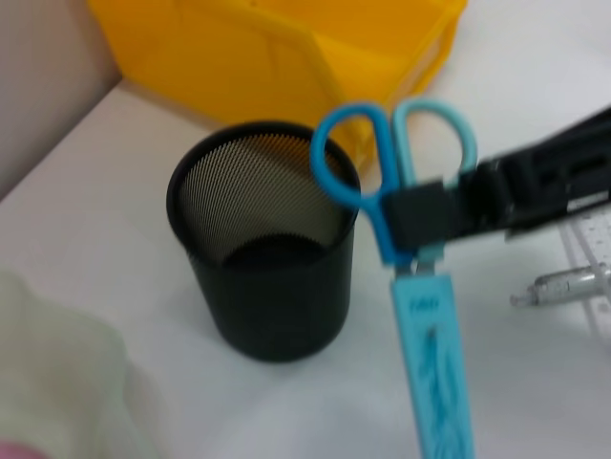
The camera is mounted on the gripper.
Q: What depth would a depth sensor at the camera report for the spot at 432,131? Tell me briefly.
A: Maybe 0.393 m.
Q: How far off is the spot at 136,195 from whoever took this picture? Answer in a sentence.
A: It's about 0.376 m away.
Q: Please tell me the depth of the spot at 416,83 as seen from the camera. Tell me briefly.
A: About 0.372 m from the camera.
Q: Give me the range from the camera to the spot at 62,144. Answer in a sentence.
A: The depth is 0.402 m.
